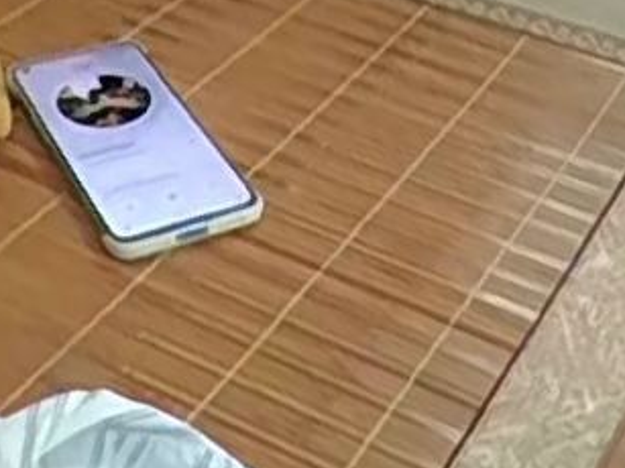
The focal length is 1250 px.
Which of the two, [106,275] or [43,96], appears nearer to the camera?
[106,275]

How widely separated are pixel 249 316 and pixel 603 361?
0.148m

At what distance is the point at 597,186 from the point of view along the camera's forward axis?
620 mm

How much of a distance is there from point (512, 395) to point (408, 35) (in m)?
0.273

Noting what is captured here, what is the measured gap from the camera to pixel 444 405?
496 mm

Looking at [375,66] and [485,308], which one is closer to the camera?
[485,308]

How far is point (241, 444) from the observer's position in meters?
0.477

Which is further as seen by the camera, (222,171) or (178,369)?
(222,171)

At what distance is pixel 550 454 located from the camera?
0.479 meters

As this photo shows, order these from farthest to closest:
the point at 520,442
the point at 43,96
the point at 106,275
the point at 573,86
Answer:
the point at 573,86 > the point at 43,96 > the point at 106,275 > the point at 520,442

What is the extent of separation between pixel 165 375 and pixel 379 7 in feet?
1.052

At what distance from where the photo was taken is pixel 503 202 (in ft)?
1.960

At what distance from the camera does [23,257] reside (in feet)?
1.788

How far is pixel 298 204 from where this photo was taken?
0.585 metres

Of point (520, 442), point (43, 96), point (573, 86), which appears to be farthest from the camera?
point (573, 86)

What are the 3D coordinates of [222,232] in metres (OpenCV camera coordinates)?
(-0.040, -0.001, 0.564)

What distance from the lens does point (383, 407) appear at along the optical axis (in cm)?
49.4

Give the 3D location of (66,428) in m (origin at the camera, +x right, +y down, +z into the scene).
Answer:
(-0.071, 0.056, 0.365)

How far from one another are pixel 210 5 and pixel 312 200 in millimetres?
191

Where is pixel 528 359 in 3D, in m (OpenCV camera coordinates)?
(0.089, 0.052, 0.521)

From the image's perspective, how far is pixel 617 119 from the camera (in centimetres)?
66.4

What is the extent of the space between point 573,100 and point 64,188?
28.2 centimetres

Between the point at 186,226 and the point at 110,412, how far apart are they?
0.192m
